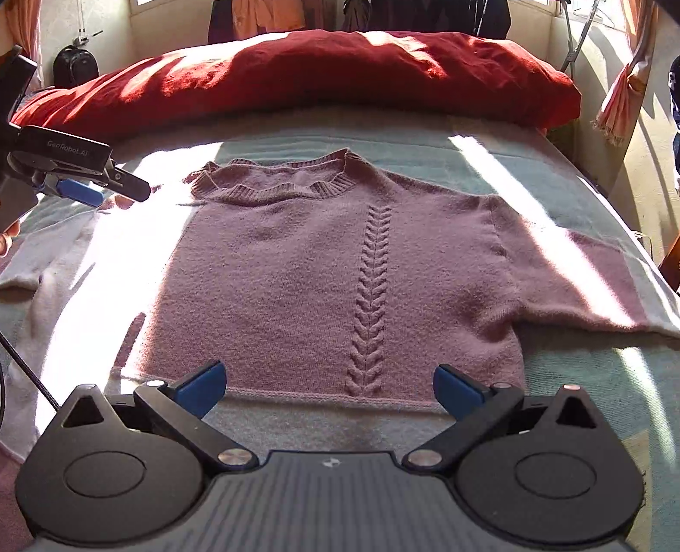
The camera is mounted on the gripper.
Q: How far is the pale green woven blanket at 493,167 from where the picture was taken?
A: 15.9 in
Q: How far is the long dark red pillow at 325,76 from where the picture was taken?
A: 20.0 in
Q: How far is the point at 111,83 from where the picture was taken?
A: 22.6 in
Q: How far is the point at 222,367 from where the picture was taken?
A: 4.9 in
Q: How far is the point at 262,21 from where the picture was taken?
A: 47.6 in
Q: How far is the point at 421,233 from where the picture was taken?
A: 11.0 in
